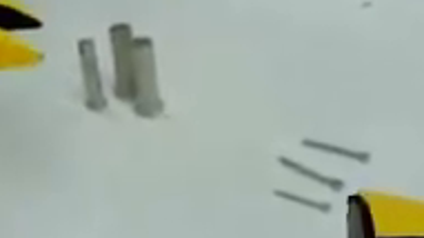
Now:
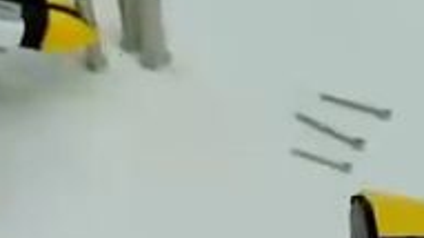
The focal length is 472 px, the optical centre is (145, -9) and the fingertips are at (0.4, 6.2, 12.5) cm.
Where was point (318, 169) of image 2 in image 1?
[300, 209]
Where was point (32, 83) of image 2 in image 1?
[30, 122]
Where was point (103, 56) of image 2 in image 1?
[98, 101]
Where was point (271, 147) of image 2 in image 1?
[256, 191]
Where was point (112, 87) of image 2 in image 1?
[106, 131]
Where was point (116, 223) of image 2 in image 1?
out of view
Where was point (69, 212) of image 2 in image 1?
out of view
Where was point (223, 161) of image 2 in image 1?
[211, 201]
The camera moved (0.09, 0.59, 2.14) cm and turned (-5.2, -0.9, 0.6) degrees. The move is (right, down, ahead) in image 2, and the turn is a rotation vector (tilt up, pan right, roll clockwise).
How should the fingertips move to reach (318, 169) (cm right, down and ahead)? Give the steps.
Match in image 1: (300, 209)
Lens distortion: too large to triangulate
Estimated depth ≈ 25.2 cm
Right of the camera ≈ 10.2 cm
Down from the camera ≈ 10.5 cm
Offset = (right, down, depth) − fingertips = (10.2, 10.5, 25.2) − (0.4, 6.2, 12.5) = (9.8, 4.3, 12.7) cm
Between the fingers? no
